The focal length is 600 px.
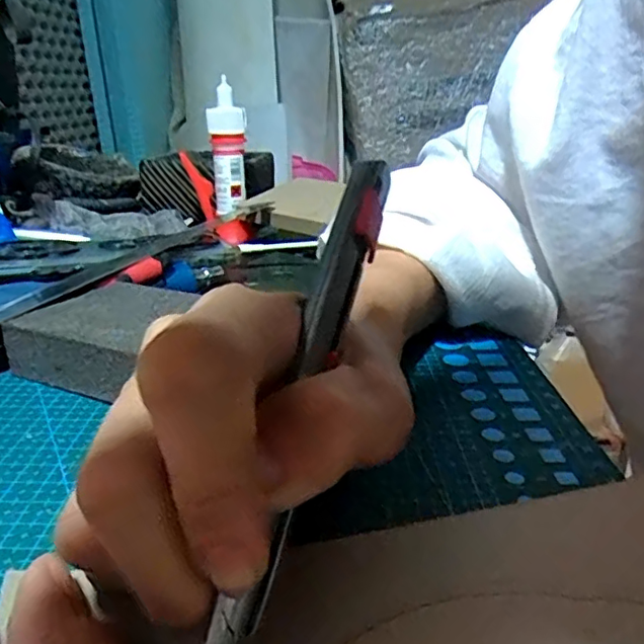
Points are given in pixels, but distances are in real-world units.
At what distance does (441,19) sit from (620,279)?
127.5 centimetres

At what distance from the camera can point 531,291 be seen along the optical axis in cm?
29.0

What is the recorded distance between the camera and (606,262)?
0.29 meters

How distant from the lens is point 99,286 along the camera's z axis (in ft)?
1.01

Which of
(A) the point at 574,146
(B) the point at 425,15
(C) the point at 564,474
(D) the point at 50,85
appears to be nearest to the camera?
(C) the point at 564,474

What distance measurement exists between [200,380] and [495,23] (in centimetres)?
150.4

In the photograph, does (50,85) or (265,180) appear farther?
(50,85)

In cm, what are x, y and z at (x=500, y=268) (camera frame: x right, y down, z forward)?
(8.3, -2.5, 27.9)

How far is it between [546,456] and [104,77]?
153.4cm

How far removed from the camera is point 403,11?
135.5 centimetres

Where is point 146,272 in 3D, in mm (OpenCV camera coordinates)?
(-99, -28, 337)

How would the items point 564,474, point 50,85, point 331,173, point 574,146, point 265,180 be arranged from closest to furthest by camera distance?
point 564,474 → point 574,146 → point 265,180 → point 50,85 → point 331,173

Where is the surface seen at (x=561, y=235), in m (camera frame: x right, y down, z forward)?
(0.116, -0.042, 0.290)

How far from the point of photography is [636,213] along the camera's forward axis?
275 millimetres

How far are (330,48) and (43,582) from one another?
5.572 feet

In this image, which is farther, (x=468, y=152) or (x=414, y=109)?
(x=414, y=109)

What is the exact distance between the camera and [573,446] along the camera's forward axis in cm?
21.5

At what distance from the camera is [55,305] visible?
28.1 cm

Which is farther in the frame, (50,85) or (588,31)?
(50,85)

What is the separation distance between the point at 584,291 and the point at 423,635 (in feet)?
0.71

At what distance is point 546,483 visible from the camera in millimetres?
196

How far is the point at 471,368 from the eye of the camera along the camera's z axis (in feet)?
0.91

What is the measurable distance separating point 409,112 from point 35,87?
2.733ft
